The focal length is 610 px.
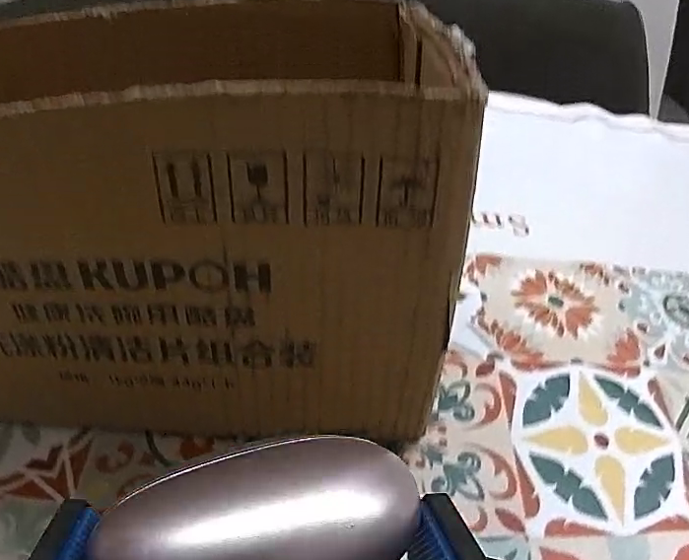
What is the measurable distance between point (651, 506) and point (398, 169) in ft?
0.594

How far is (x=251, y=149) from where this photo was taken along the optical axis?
161 mm

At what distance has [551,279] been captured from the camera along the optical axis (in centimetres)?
34.9

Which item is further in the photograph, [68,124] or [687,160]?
[687,160]

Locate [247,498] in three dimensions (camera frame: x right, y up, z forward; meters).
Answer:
(-0.015, -0.034, 0.091)

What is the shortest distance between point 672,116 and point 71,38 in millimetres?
3238

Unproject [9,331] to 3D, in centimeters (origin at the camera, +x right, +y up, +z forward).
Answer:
(-12.4, -1.7, 20.1)

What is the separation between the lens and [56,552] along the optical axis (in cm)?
8.2

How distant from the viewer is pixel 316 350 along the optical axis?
208 mm

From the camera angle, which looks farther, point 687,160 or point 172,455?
point 687,160

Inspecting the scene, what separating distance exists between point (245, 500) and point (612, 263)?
0.338 metres

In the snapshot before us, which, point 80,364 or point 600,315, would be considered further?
point 600,315

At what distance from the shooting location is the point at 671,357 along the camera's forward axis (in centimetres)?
30.0

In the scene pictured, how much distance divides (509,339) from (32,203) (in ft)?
0.762

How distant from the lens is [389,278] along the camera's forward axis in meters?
0.189

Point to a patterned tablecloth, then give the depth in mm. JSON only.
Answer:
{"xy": [688, 461], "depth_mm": 245}

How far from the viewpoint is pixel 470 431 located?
10.08 inches

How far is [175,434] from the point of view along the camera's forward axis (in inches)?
9.64
